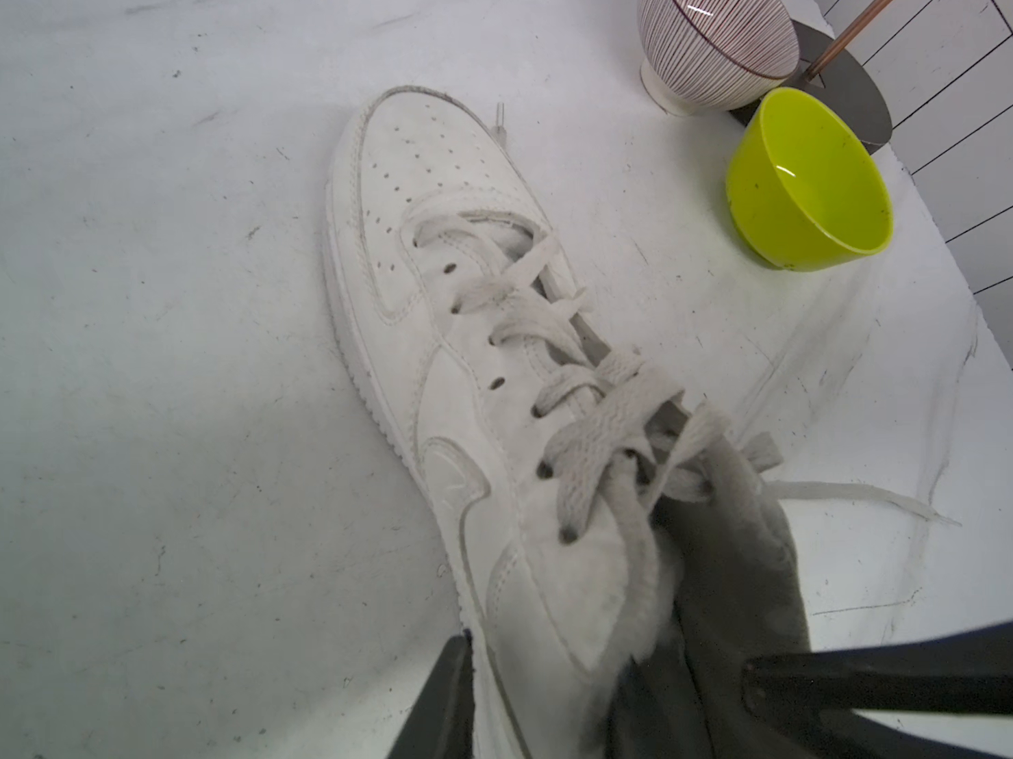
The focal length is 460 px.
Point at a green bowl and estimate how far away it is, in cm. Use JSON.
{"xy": [838, 206], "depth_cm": 31.9}
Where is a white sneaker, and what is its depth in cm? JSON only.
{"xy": [509, 422], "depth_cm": 10.1}
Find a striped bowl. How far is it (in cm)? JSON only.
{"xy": [719, 69], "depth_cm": 26.7}
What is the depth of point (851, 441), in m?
0.291
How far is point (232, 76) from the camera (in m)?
0.193
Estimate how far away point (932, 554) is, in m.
0.290
